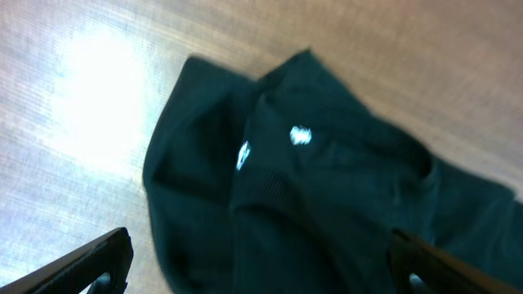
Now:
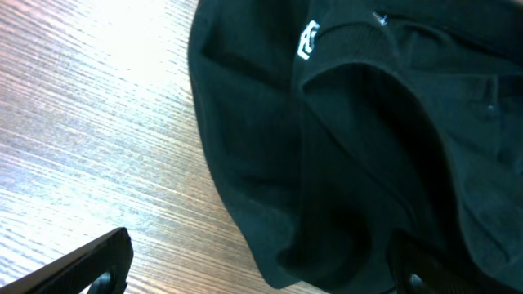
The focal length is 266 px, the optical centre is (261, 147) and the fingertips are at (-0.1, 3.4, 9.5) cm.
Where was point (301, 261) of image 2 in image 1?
out of view
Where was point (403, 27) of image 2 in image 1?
[325, 136]
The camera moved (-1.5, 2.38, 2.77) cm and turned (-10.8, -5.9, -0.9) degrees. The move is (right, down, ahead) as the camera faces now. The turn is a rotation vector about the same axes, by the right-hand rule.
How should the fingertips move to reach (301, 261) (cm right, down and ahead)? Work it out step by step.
In image 1: out of view, so can't triangulate
Depth ≈ 16.8 cm
Right of the camera = (x - centre x) · depth / focal length = (301 - 261) · 16.8 / 266 = 2.5 cm
Down from the camera = (y - centre y) · depth / focal length = (261 - 147) · 16.8 / 266 = 7.2 cm
From the fingertips = (right, down, depth) - fingertips = (2.5, 7.2, 16.8) - (-0.1, 3.4, 9.5) = (2.6, 3.8, 7.3) cm
Is that point where the fingertips would close? no
